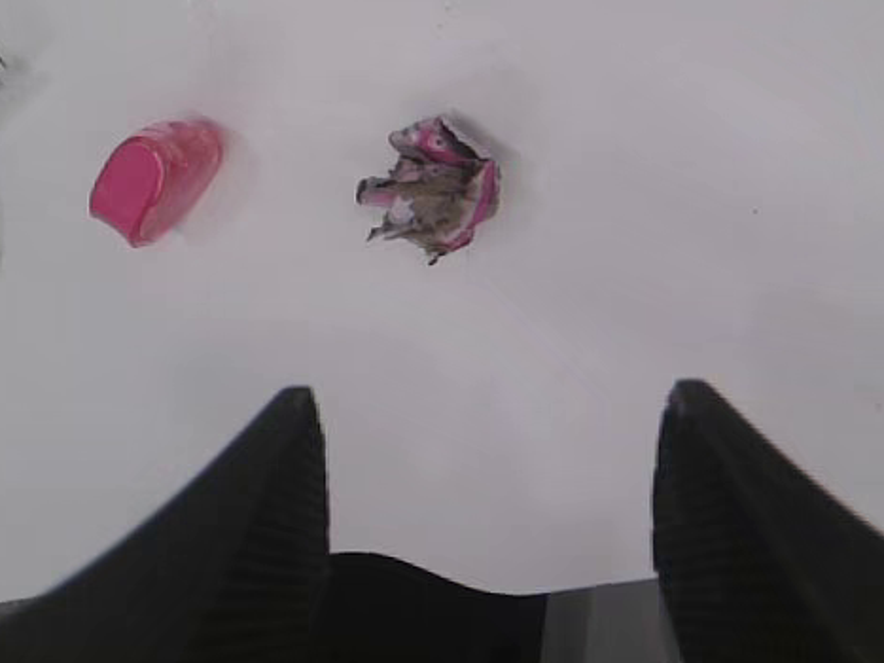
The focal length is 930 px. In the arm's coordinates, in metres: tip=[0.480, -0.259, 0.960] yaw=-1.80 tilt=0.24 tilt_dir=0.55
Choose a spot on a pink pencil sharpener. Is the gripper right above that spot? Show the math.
Pink pencil sharpener: at (156, 177)
Going straight down, the gripper lands at: (569, 157)
Offset right in the picture: about -0.117 m
Offset up in the picture: about -0.002 m
Picture right, in the arm's axes = (cos(yaw), sin(yaw)) = (cos(-1.80), sin(-1.80)) = (-0.227, -0.974)
Picture up, in the arm's axes = (-sin(yaw), cos(yaw)) = (0.974, -0.227)
Move = offset right * picture right + offset up * picture up = -0.117 * (-0.227, -0.974) + (-0.002) * (0.974, -0.227) = (0.025, 0.114) m
Target = tip + move = (0.480, -0.259) + (0.025, 0.114) = (0.505, -0.145) m
Length of the move = sqrt(0.025^2 + 0.114^2) = 0.117 m
Lined up (within 0.02 m)? 0.117 >= 0.02, so no
